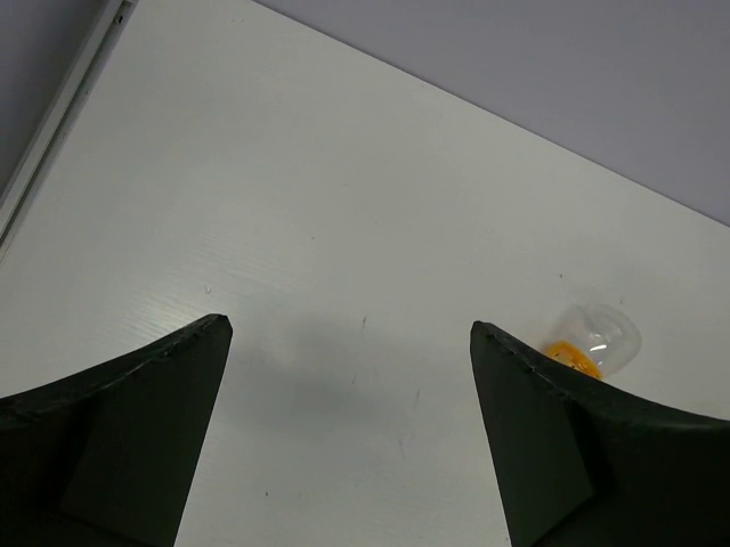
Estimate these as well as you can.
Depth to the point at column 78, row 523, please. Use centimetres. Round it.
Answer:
8 cm
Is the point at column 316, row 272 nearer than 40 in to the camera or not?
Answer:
yes
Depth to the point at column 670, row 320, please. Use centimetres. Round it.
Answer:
51 cm
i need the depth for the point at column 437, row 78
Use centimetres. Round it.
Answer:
46 cm
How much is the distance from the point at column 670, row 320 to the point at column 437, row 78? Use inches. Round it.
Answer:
15 in
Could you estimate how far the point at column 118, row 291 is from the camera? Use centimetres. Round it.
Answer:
37 cm
